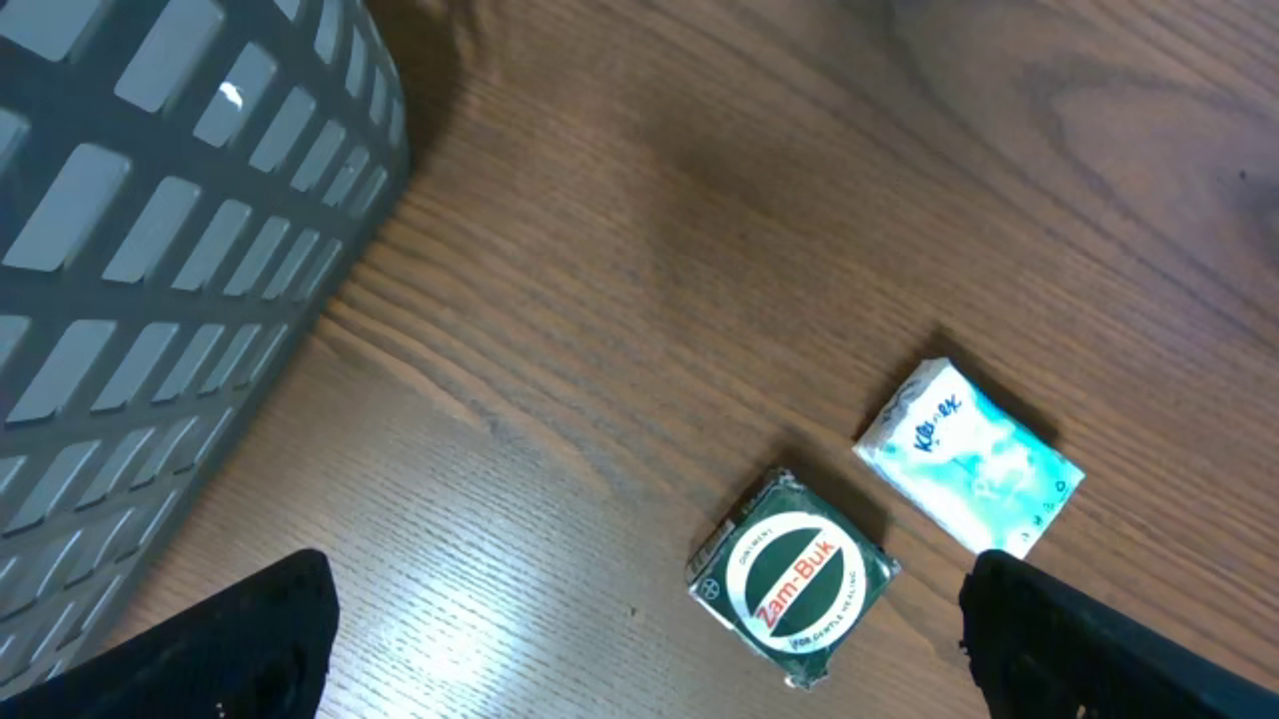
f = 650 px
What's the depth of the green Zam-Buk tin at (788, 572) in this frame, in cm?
approximately 26.0 centimeters
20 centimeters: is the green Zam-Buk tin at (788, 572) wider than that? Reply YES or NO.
NO
